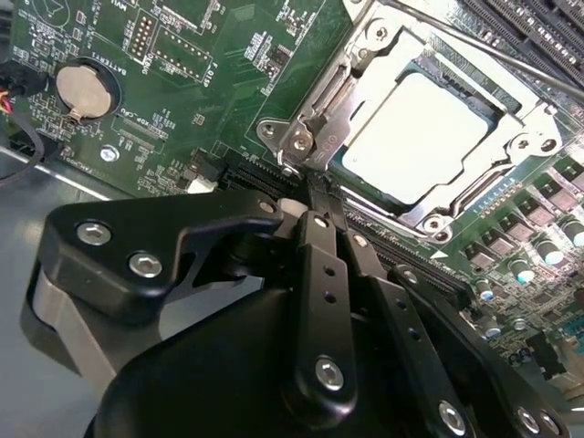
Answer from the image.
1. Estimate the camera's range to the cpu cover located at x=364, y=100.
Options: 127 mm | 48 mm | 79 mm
127 mm
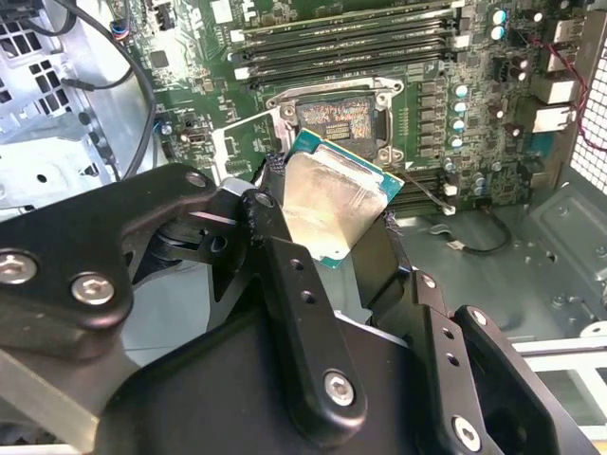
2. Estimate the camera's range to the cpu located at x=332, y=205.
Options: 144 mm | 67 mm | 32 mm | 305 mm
144 mm
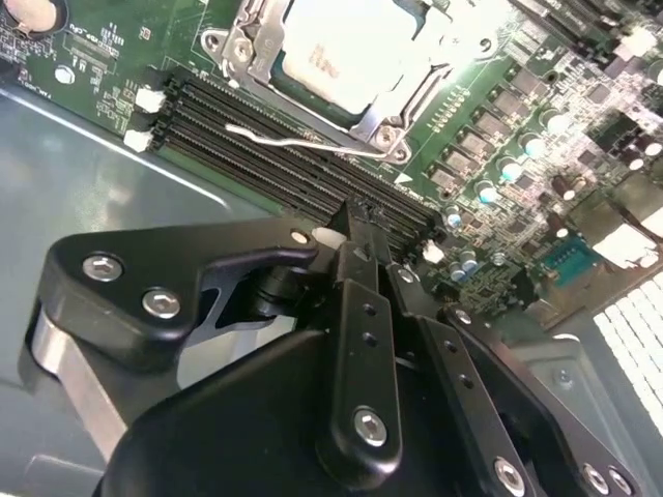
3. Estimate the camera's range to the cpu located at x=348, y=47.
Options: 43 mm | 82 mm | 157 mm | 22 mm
157 mm
